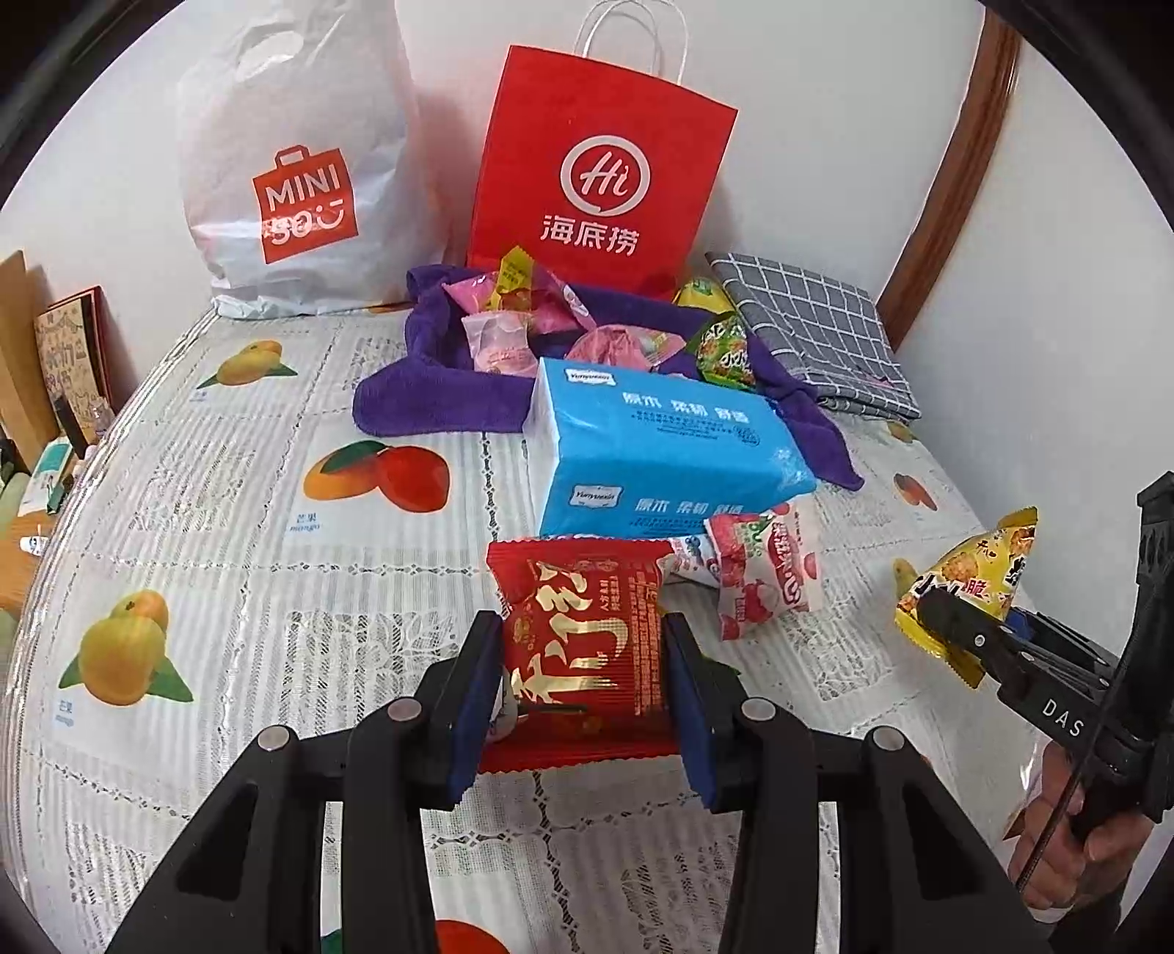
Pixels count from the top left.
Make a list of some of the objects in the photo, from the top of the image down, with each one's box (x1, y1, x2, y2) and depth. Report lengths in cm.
red paper bag: [467, 46, 737, 298]; 33.1 cm
red paper bag: [253, 145, 359, 264]; 26.1 cm
pink candy packet: [442, 248, 596, 335]; 33.7 cm
gray checkered cloth: [706, 253, 920, 420]; 51.8 cm
purple towel: [353, 265, 864, 490]; 24.9 cm
pink candy packet: [462, 311, 539, 378]; 30.8 cm
green snack packet: [687, 312, 756, 390]; 38.3 cm
pink candy packet: [566, 324, 686, 371]; 27.6 cm
blue tissue pack: [523, 358, 817, 539]; 20.0 cm
pink candy packet: [706, 495, 824, 640]; 21.1 cm

